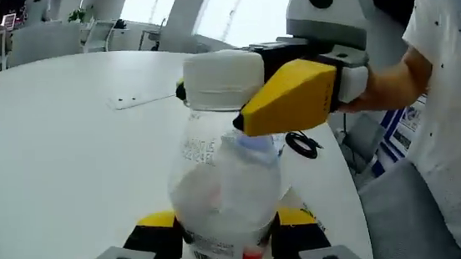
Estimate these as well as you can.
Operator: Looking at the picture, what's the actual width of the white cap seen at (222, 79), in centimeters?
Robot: roughly 3.1 cm
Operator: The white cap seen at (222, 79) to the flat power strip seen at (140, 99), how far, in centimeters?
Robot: That's roughly 38.0 cm.
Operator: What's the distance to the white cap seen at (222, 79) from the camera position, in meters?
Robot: The camera is 0.062 m from the white cap seen at (222, 79).
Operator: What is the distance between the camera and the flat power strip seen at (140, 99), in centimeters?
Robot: Depth: 37.8 cm.
